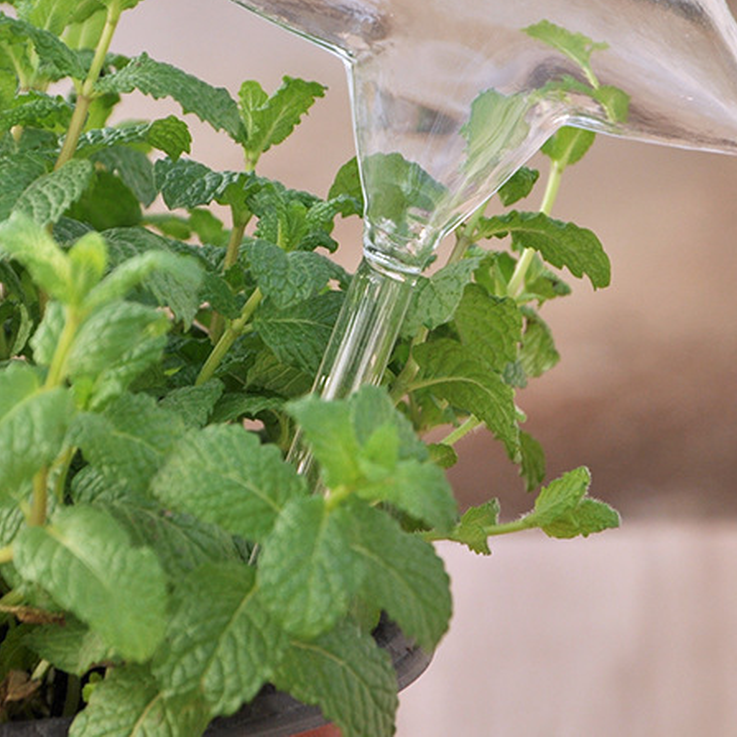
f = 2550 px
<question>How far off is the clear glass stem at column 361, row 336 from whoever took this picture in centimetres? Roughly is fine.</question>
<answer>44</answer>
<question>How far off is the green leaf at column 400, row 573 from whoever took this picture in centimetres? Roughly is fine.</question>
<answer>39</answer>
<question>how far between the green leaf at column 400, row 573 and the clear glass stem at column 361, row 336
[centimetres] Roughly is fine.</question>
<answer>6</answer>
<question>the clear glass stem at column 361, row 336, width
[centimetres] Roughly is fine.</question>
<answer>1</answer>
